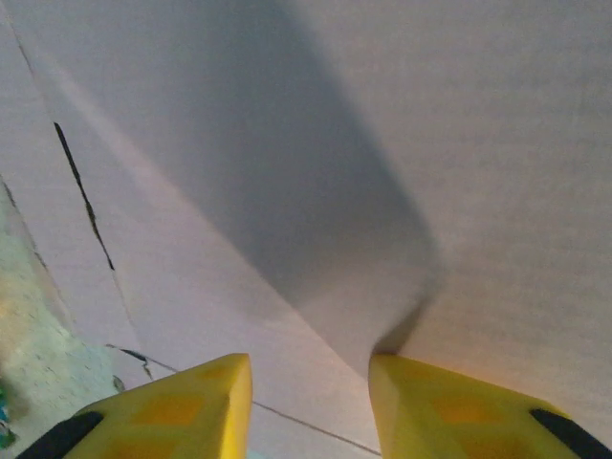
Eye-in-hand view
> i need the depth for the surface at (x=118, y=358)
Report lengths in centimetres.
16.4
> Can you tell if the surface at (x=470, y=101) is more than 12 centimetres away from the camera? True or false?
False
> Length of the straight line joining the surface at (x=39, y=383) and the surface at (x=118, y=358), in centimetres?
11.5
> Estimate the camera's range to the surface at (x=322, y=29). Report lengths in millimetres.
68
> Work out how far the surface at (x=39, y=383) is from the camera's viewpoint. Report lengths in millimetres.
232
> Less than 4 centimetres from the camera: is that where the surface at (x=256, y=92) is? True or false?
False
